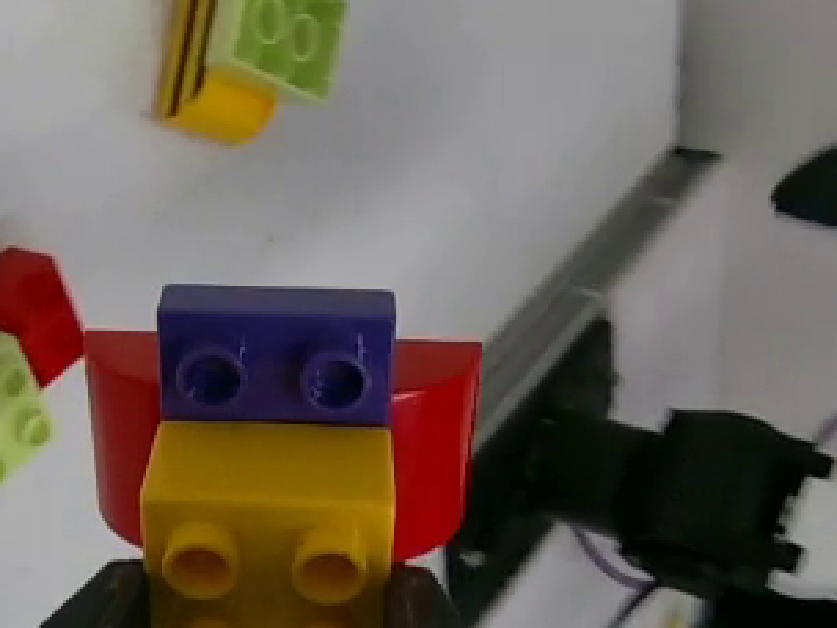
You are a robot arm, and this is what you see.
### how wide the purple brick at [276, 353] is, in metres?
0.018

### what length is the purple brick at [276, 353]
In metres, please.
0.032

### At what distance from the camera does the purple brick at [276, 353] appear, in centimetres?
14.3

